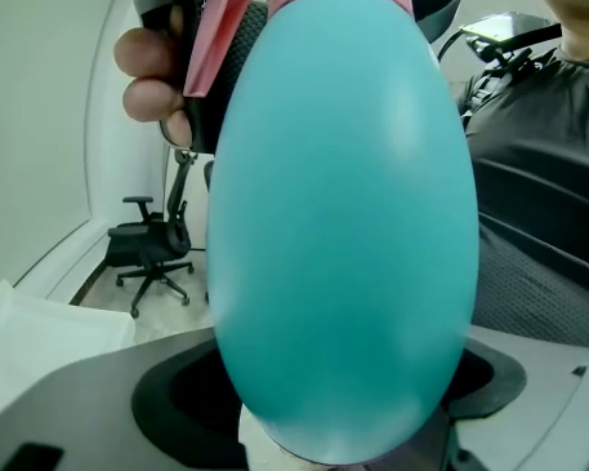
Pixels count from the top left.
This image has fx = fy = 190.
Camera-wise, the point at (x=183, y=163) or the point at (x=190, y=272), which is closer?
Closer: the point at (x=183, y=163)
Report the depth value at the point at (x=200, y=275). Report lengths in feet.
6.0 feet.
What's farther from the viewpoint: the point at (x=159, y=311) or the point at (x=187, y=290)?
That would be the point at (x=187, y=290).
If you measured straight from the point at (x=190, y=272) to the point at (x=177, y=302) with a ruler, what would you get (feet)?
Roughly 1.2 feet in a straight line.
